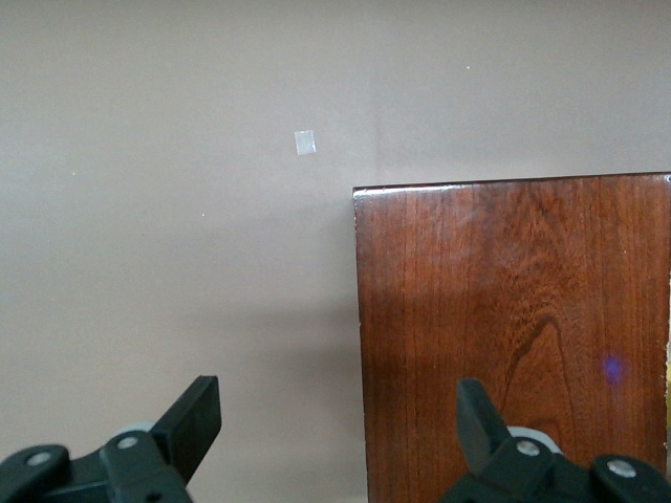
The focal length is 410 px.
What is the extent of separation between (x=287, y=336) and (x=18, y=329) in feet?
1.221

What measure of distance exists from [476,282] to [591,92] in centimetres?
35.9

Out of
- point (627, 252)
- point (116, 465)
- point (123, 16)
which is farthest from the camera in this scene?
point (123, 16)

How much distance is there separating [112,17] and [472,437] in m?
0.622

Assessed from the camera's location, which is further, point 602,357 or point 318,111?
point 318,111

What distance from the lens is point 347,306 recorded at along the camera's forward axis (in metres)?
0.541

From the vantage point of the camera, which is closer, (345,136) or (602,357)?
(602,357)

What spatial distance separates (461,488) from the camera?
0.272 feet

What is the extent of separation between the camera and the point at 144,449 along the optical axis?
10.6cm

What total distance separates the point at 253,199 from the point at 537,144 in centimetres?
37.3

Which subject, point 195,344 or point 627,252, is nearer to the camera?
point 627,252

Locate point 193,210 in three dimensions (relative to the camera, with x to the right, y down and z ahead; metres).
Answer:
(-0.191, -0.061, 0.533)

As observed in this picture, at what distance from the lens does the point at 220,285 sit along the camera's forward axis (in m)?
0.542

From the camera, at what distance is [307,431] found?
559 mm

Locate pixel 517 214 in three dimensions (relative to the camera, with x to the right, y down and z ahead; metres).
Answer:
(0.142, -0.033, 0.322)

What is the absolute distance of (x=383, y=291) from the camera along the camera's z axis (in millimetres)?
329

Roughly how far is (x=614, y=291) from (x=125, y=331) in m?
0.567

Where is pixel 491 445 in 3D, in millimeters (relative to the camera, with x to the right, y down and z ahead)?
(42, 52, 111)

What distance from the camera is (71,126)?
526 mm

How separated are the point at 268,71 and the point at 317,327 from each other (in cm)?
33.7

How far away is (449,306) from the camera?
0.329 meters

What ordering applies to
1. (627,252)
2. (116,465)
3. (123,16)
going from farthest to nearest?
(123,16) > (627,252) > (116,465)

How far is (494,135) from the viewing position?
0.517 m
